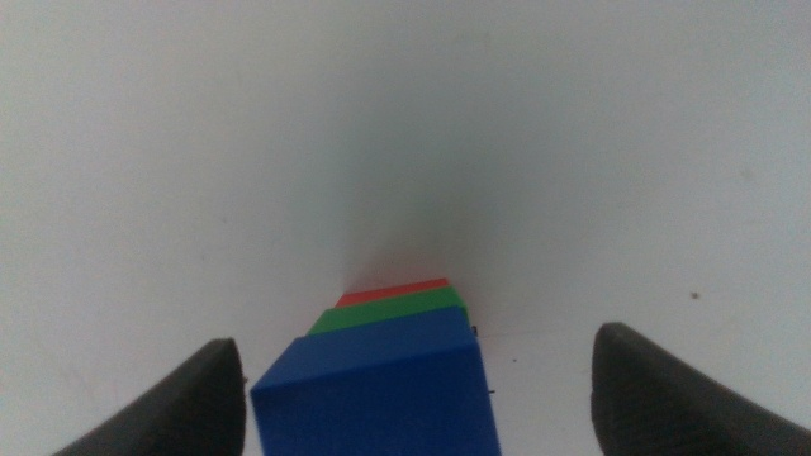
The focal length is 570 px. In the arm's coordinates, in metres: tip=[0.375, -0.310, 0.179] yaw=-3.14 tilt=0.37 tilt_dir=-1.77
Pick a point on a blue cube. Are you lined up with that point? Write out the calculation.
Blue cube: at (374, 393)
Going straight down, the gripper lands at: (394, 298)
Error right in the picture ≈ -0.010 m
Error up in the picture ≈ -0.015 m
Picture right, in the arm's axes = (cos(yaw), sin(yaw)) = (cos(-3.14), sin(-3.14)) = (-1.000, -0.002)
Picture up, in the arm's axes = (-sin(yaw), cos(yaw)) = (0.002, -1.000)
Move = error right × picture right + error up × picture up = -0.010 × (-1.000, -0.002) + (-0.015) × (0.002, -1.000) = (0.010, 0.015) m
New position = tip + move = (0.375, -0.310) + (0.010, 0.015) = (0.385, -0.295) m
Distance to move = √(0.010² + 0.015²) = 0.018 m
Lined up (within 0.02 m)? 0.018 < 0.02, so yes
